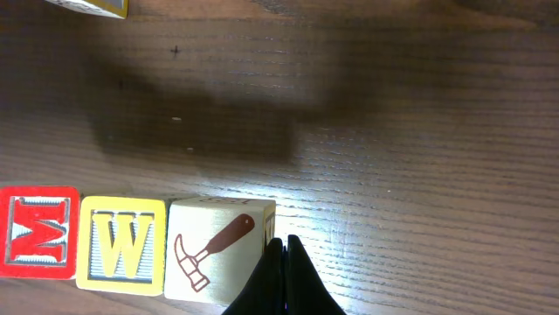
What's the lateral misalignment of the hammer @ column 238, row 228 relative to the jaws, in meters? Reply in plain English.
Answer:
I need to move sideways to line up with the hammer @ column 238, row 228, and the move is 0.011 meters left.
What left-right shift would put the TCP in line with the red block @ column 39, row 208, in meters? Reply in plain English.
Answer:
In the left-right direction, the red block @ column 39, row 208 is displaced from the claw by 0.076 meters left.
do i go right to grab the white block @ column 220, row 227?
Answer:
no
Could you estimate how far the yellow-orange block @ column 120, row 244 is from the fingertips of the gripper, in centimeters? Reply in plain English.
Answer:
The gap from the gripper tips to the yellow-orange block @ column 120, row 244 is around 4.9 centimeters.
